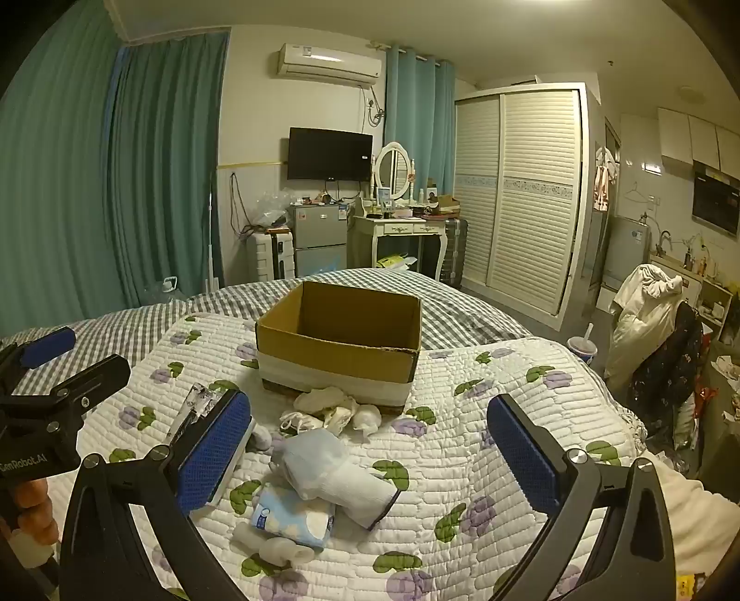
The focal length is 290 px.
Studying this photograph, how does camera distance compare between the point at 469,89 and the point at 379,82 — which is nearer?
the point at 379,82

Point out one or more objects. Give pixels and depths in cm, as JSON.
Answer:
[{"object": "pale blue sock", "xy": [323, 467], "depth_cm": 22.4}, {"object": "dressing table", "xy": [398, 230], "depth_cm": 220.2}, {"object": "flowered white quilt", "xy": [509, 383], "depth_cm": 35.1}, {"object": "cream socks", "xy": [330, 407], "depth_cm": 35.0}, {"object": "blue-and-white pack", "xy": [291, 515], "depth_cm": 20.4}]

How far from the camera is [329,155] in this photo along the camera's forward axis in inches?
80.83

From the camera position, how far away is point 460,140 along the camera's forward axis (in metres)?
2.480

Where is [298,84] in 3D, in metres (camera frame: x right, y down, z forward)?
(-0.580, -1.848, 1.737)

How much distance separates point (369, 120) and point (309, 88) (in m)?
0.617

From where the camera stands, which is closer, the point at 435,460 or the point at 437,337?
the point at 435,460

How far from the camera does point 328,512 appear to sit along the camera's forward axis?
0.211 metres

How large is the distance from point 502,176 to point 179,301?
257.5 cm

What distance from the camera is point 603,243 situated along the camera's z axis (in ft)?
6.898

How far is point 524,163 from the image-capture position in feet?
6.298

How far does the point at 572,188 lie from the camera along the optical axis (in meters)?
1.603

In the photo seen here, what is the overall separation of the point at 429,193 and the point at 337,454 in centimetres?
272.5

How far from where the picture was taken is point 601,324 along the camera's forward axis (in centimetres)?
210.2

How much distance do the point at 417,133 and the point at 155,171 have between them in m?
2.317

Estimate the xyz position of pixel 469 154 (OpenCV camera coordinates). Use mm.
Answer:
(1008, -1568, 2430)

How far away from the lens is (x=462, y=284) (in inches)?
111.57
